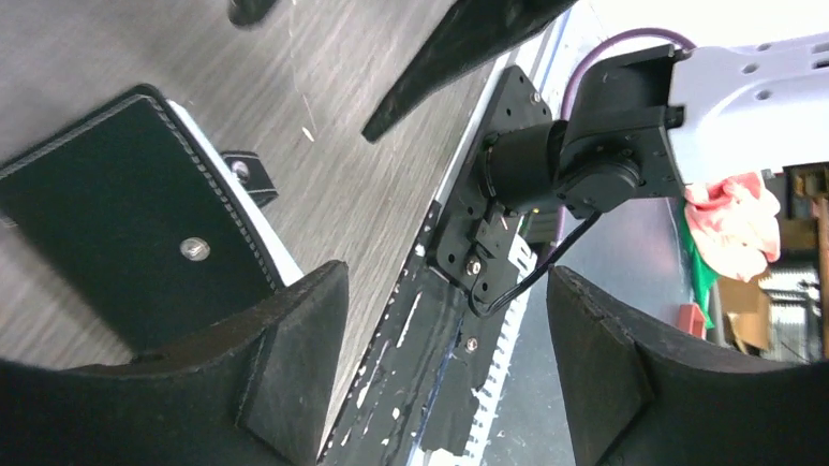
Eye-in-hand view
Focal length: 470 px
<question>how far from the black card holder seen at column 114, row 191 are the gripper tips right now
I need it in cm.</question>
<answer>about 11.0cm</answer>
